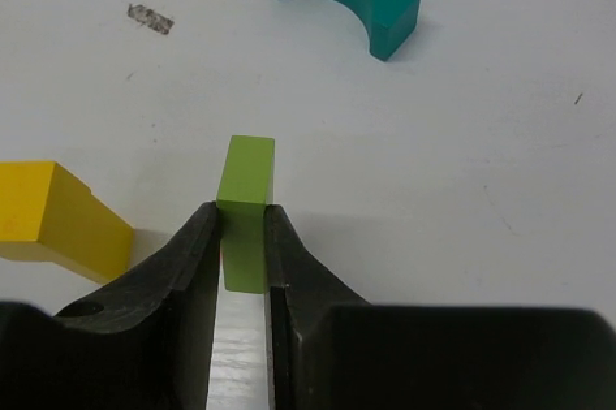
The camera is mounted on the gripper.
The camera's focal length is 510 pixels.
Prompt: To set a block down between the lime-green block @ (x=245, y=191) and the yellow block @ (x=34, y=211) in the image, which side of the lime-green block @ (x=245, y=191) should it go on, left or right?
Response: Left.

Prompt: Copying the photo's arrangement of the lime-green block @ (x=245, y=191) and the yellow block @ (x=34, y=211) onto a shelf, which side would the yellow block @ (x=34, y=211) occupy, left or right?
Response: Left.

